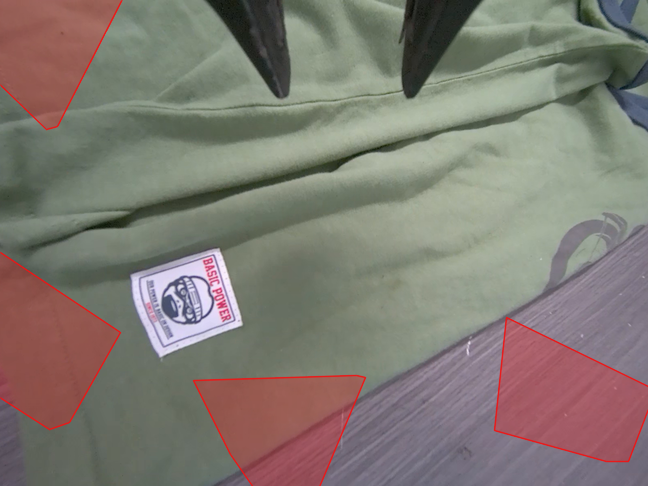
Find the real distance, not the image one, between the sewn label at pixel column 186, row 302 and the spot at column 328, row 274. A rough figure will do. Approximately 76 mm
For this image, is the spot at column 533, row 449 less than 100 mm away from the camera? No
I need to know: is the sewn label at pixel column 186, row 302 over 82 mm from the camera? Yes
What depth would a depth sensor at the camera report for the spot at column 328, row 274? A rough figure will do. Approximately 162 mm
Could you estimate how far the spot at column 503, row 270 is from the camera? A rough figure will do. Approximately 188 mm
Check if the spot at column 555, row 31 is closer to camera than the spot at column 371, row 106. No
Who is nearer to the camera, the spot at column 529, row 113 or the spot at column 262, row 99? The spot at column 262, row 99
